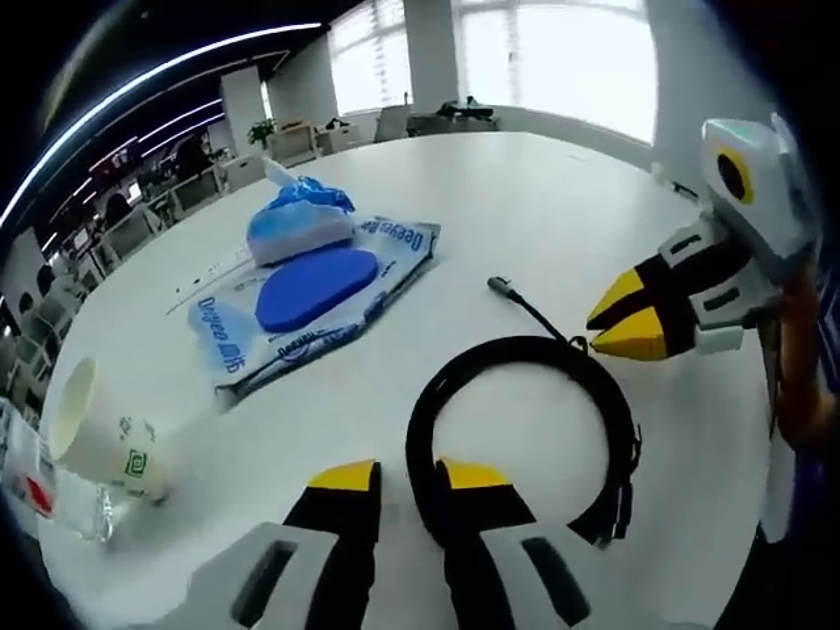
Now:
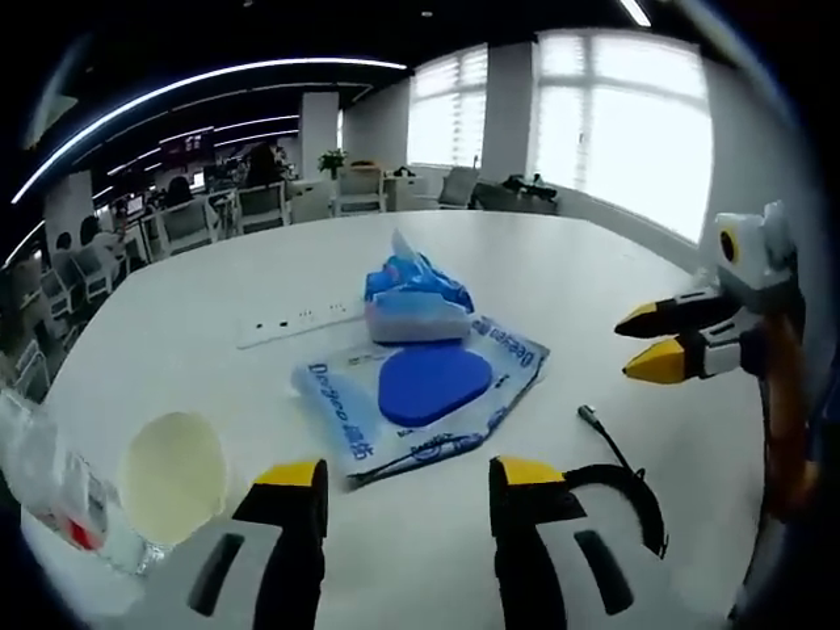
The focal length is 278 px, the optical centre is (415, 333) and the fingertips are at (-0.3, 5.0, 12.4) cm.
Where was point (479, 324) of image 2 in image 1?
[370, 224]
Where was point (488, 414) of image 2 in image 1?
[368, 302]
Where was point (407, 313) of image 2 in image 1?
[282, 228]
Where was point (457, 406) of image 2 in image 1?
[335, 302]
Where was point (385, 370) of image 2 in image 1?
[265, 288]
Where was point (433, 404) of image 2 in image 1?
[307, 305]
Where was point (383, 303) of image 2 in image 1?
[258, 226]
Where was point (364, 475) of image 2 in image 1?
[236, 386]
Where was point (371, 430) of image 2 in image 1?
[246, 344]
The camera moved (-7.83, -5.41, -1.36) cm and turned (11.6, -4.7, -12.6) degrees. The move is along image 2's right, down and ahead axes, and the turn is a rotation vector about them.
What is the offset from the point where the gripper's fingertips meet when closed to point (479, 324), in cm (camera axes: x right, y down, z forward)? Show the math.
Same point in image 1: (370, 224)
Lens distortion: small
With the camera's turn undone = (370, 224) rotated by (-11.6, 4.7, 12.6) degrees = (412, 281)
Parallax in x = 412 − 479 = -67 px
Pixels from centre = 412 − 415 = -3 px
Depth = (focal length × move right − pixels from centre × move ahead) / parallax = (278 × (-7.83) − (-3) × (-1.36)) / (-67) = (-2176.74 − 4.08) / (-67) = -2180.82 / (-67) = 32.5 cm
Right of the camera = (x − centre x) × depth / focal length = (479 − 415) × 32.5 / 278 = 7.5 cm
Down from the camera = (y − centre y) × depth / focal length = (324 − 333) × 32.5 / 278 = -1.1 cm
Offset = (right, down, depth) − fingertips = (7.5, -1.1, 32.5) − (-0.3, 5.0, 12.4) = (7.8, -6.1, 20.1) cm
Would closing now pinch that exact spot? no
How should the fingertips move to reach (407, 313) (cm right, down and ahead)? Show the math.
Same point in image 1: (282, 228)
Lens distortion: too large to triangulate
Depth ≈ 26.7 cm
Right of the camera = (x − centre x) × depth / focal length = (407 − 415) × 26.7 / 278 = -0.8 cm
Down from the camera = (y − centre y) × depth / focal length = (313 − 333) × 26.7 / 278 = -1.9 cm
Offset = (right, down, depth) − fingertips = (-0.8, -1.9, 26.7) − (-0.3, 5.0, 12.4) = (-0.5, -6.9, 14.3) cm
Would closing now pinch that exact spot? no
